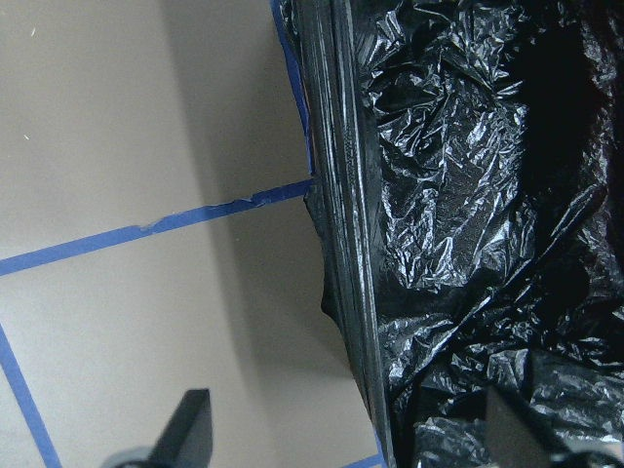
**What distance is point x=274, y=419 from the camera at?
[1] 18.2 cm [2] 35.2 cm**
2

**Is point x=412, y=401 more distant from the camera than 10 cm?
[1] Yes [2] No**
1

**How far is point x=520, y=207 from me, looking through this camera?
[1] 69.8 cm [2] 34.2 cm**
2

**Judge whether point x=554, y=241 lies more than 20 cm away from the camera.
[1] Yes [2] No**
1

